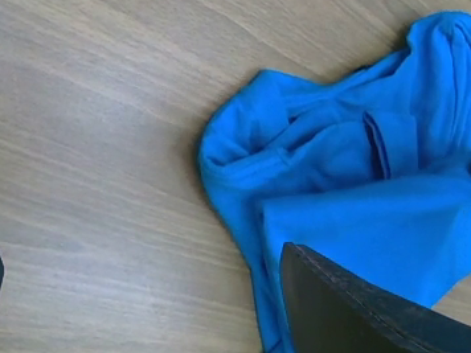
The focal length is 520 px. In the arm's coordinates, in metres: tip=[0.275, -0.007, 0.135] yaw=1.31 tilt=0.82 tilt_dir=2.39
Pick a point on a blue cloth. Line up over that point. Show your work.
Blue cloth: at (298, 152)
Going straight down, the gripper lands at: (34, 188)
Offset right in the picture ≈ 0.147 m
Offset up in the picture ≈ 0.013 m
Picture right, in the arm's axes = (cos(yaw), sin(yaw)) = (cos(1.31), sin(1.31)) = (0.258, 0.966)
Picture up, in the arm's axes = (-sin(yaw), cos(yaw)) = (-0.966, 0.258)
Move = offset right × picture right + offset up × picture up = 0.147 × (0.258, 0.966) + 0.013 × (-0.966, 0.258) = (0.025, 0.145) m
Goal = tip + move = (0.275, -0.007) + (0.025, 0.145) = (0.300, 0.138) m
Distance to move = √(0.025² + 0.145²) = 0.147 m
Lined up before moving (within 0.02 m)? 0.147 ≥ 0.02, so no
